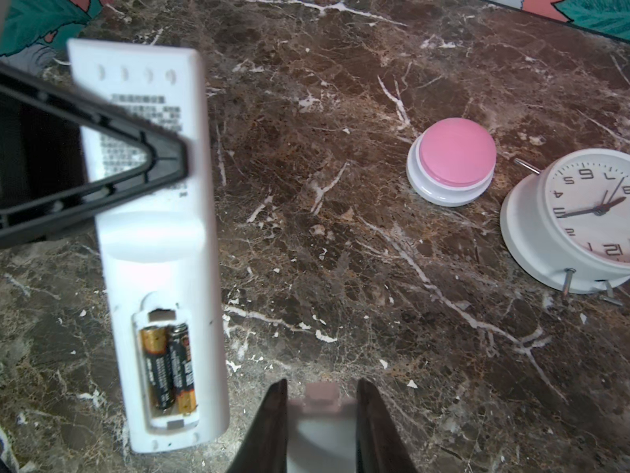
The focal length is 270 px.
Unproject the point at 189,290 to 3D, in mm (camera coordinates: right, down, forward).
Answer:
(-59, 24, 126)

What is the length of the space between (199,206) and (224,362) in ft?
0.254

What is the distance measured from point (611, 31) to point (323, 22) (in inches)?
14.77

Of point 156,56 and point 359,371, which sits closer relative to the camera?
point 156,56

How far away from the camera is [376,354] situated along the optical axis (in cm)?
24.2

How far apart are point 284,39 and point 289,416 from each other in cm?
43.2

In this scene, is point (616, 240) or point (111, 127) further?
point (616, 240)

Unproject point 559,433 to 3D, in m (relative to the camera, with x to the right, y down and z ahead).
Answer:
(0.200, 0.150, 0.208)

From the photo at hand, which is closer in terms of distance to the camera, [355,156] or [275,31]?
[355,156]

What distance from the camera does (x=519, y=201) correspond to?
0.248 m

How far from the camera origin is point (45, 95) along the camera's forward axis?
97 mm

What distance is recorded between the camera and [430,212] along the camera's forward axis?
27.9cm

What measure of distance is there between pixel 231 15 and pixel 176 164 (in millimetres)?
413

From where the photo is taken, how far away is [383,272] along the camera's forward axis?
265 millimetres

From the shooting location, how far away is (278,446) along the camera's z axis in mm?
69

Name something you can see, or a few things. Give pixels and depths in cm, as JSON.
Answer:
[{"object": "remote control", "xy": [156, 247], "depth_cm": 12.1}, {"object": "battery cover", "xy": [321, 419], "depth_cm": 8.4}]

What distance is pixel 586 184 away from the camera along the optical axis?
22.6 cm

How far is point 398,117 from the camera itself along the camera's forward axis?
32.0 centimetres
